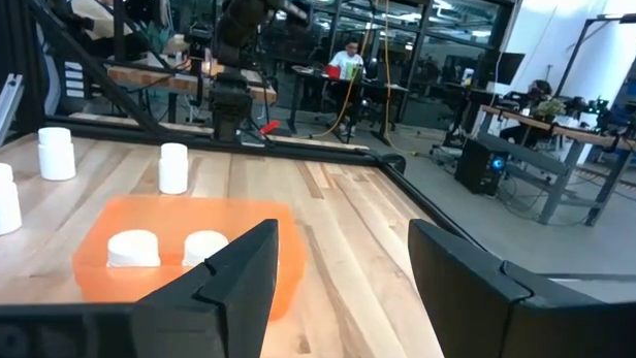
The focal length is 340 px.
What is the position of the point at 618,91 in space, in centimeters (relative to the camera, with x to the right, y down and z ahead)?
(303.8, -88.4, 335.9)

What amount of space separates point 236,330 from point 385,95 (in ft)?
14.315

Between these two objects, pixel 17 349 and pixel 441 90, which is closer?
pixel 17 349

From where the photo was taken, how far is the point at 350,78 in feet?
11.776

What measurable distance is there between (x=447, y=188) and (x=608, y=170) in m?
1.622

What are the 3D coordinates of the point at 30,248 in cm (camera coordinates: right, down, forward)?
(-30.0, 7.2, 34.7)

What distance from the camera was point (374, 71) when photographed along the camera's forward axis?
13.283ft

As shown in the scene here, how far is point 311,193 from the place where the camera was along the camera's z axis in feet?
2.007

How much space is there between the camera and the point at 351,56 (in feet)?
11.778

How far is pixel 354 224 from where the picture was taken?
527 mm

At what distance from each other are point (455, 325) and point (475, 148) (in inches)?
144.83

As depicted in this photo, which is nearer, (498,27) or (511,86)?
(511,86)

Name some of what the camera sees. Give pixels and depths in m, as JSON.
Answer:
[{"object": "basket", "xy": [182, 215], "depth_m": 0.368}]

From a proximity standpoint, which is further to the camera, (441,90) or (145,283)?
(441,90)

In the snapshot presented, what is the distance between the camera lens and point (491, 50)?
3.721 metres

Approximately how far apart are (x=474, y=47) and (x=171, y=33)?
3.749 meters

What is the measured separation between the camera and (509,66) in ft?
11.567

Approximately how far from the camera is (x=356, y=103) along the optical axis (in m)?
3.830
